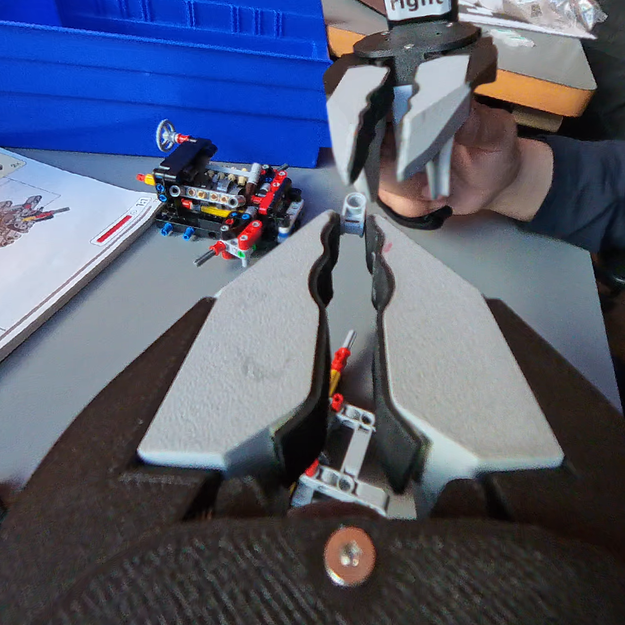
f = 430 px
Input: Let me know whether the spot at (406, 23) is farther from the camera than 0.1m.
Output: Yes.
Input: What's the spatial distance between the spot at (181, 0) and the spot at (406, 23)? Reply in plain English.
Output: A straight line from the spot at (181, 0) to the spot at (406, 23) would be 0.307m long.
Input: Is the spot at (109, 362) nearer than 0.57m to the camera or not?
Output: Yes.
Input: Depth order question: does the spot at (319, 238) come after the spot at (608, 76) going away from the camera?
Output: No.
